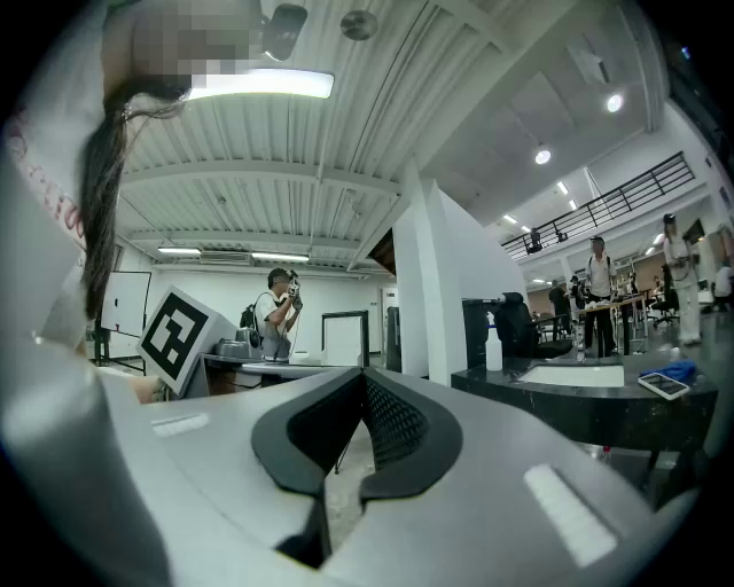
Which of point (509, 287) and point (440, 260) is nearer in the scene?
point (440, 260)

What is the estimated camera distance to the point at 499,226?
22.040ft

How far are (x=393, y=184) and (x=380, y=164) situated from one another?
1.038 ft

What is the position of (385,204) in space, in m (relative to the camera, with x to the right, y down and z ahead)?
(0.242, -1.154, 2.180)

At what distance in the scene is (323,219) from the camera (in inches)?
104.42

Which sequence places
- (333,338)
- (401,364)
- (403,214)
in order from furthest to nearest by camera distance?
1. (403,214)
2. (401,364)
3. (333,338)

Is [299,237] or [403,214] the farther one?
[299,237]

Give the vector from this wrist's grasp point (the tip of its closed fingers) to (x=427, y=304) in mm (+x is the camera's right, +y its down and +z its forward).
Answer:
(490, 61, 1258)

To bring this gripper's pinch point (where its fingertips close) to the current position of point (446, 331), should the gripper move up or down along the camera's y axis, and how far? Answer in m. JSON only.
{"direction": "down", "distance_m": 0.247}

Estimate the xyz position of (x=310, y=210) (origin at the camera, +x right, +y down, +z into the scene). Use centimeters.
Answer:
(-86.8, -120.7, 240.1)

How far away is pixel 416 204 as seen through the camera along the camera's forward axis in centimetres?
151.2

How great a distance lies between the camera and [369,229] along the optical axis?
9.111ft

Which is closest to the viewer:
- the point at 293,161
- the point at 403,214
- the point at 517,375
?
the point at 517,375

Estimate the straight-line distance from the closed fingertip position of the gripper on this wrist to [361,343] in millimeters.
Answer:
948

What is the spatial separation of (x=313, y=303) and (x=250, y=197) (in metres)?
2.744

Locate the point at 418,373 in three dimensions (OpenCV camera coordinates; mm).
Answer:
(629, 1040, 2007)

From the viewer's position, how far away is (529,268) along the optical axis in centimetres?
469.8

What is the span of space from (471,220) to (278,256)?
382.5cm

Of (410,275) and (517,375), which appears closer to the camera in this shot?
(517,375)

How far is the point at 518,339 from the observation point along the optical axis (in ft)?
4.826

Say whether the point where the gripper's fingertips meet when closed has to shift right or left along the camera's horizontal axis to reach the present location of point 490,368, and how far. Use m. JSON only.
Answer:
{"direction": "right", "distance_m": 0.595}

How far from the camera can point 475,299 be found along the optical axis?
4.881ft

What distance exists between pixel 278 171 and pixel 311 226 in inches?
49.74

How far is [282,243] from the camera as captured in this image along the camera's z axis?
9.791ft

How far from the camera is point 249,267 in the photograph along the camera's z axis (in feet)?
12.357

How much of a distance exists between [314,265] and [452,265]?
3.662 meters

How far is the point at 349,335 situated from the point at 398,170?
188.2cm
